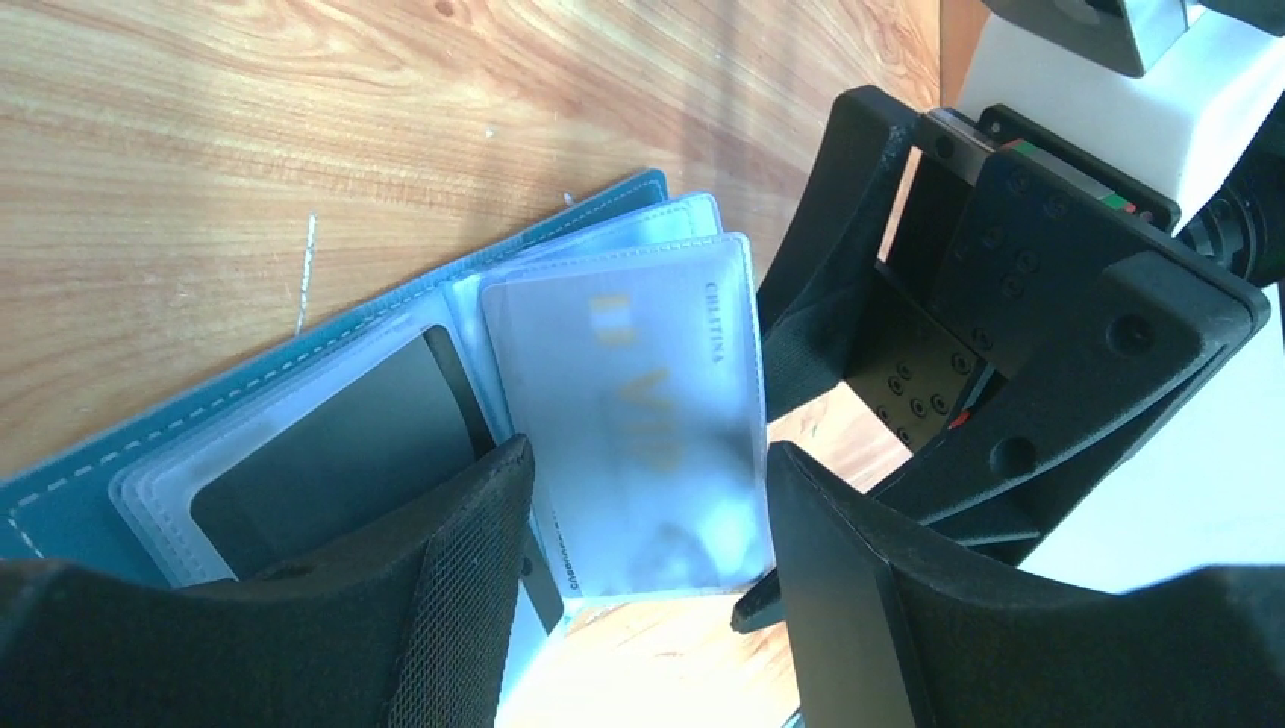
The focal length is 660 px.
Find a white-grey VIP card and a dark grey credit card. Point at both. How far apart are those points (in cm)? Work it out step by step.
White-grey VIP card: pixel (622, 326), depth: about 13.8 cm
Dark grey credit card: pixel (394, 433), depth: about 12.2 cm
Difference in the image plane: about 4.6 cm
Depth difference = 13.8 - 12.2 = 1.6 cm
Total distance = sqrt(difference in the image plane^2 + depth difference^2) = sqrt(4.6^2 + 1.6^2) = 4.9 cm
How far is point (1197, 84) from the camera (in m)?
0.118
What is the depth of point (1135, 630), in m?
0.040
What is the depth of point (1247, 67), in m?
0.115
